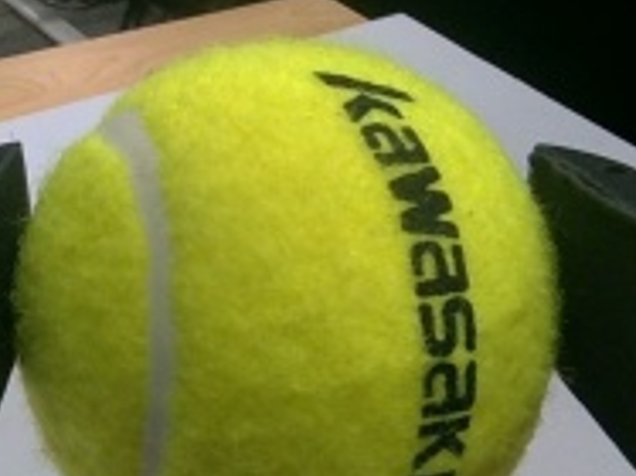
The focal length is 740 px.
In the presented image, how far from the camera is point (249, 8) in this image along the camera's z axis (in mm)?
690

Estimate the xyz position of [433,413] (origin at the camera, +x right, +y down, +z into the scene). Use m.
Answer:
(0.012, 0.019, 0.081)

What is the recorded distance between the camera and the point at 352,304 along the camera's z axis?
0.252 feet

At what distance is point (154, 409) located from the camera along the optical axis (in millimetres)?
80

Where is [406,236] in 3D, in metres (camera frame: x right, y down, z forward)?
(0.009, 0.000, 0.080)

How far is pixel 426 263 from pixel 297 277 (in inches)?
0.55

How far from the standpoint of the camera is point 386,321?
0.254 ft

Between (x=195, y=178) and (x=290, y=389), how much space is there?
2.5 cm

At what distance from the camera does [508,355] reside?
0.085 metres

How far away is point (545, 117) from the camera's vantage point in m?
0.608

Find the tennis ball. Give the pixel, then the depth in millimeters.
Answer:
[287,311], 76 millimeters

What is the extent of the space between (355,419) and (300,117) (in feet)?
0.109

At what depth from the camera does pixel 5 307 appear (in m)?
0.093

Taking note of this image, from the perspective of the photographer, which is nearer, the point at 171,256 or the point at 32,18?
the point at 171,256

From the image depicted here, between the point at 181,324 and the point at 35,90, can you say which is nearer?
the point at 181,324

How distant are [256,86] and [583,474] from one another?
0.308 meters

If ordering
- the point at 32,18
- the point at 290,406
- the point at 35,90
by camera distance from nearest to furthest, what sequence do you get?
the point at 290,406, the point at 35,90, the point at 32,18

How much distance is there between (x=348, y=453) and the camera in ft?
0.258
